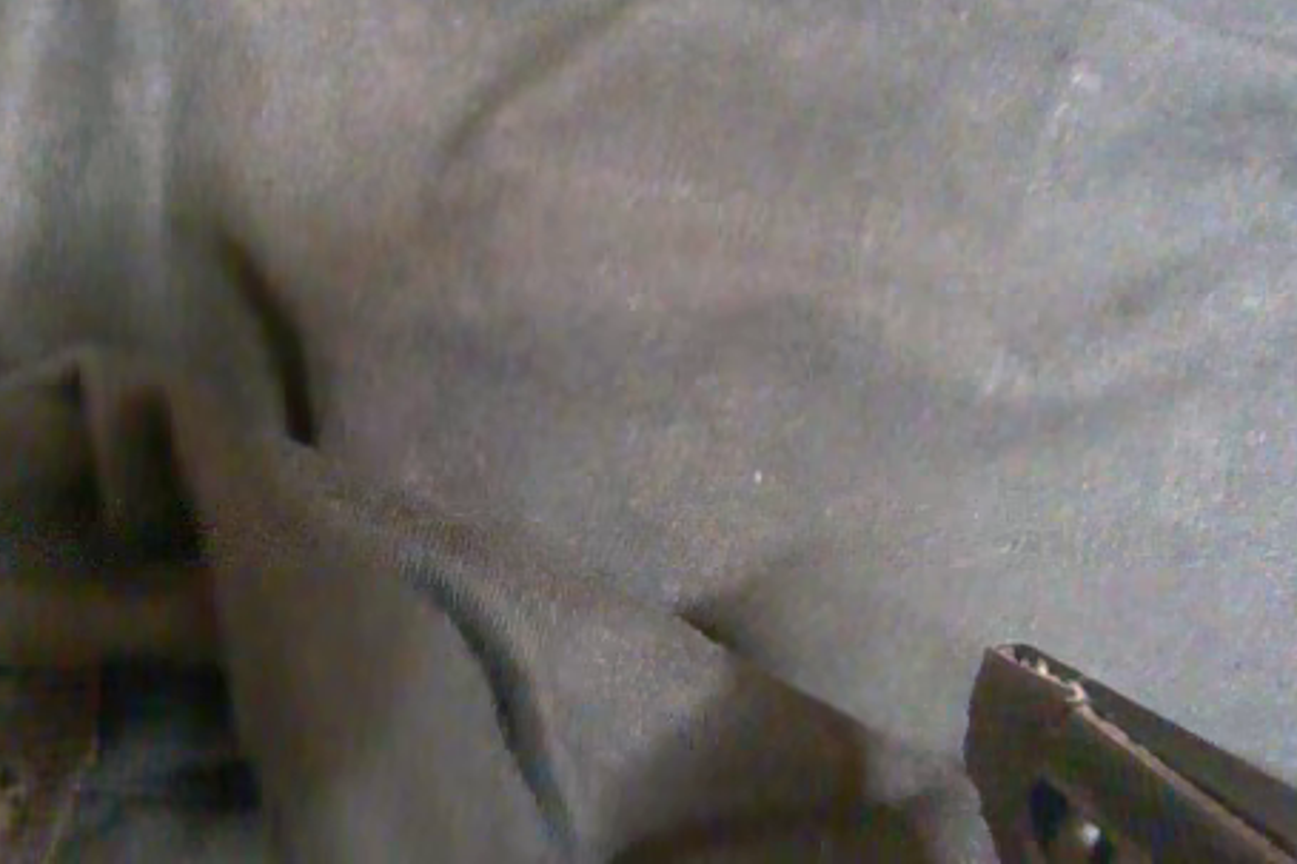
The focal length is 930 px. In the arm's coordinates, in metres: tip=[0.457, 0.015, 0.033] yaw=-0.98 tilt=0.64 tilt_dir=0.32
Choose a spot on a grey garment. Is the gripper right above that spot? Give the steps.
Grey garment: at (793, 206)
Going straight down, the gripper lands at: (489, 641)
Gap right in the image: about 0.050 m
Gap up in the image: about 0.066 m
Image right, in the arm's axes = (cos(yaw), sin(yaw)) = (cos(-0.98), sin(-0.98)) = (0.557, -0.830)
Image up, in the arm's axes = (-sin(yaw), cos(yaw)) = (0.830, 0.557)
Move = gap right * image right + gap up * image up = 0.050 * (0.557, -0.830) + 0.066 * (0.830, 0.557) = (0.083, -0.005) m
Goal = tip + move = (0.457, 0.015) + (0.083, -0.005) = (0.540, 0.010) m
Distance to move = sqrt(0.083^2 + (-0.005)^2) = 0.083 m
Lined up (within 0.02 m)? 0.083 >= 0.02, so no
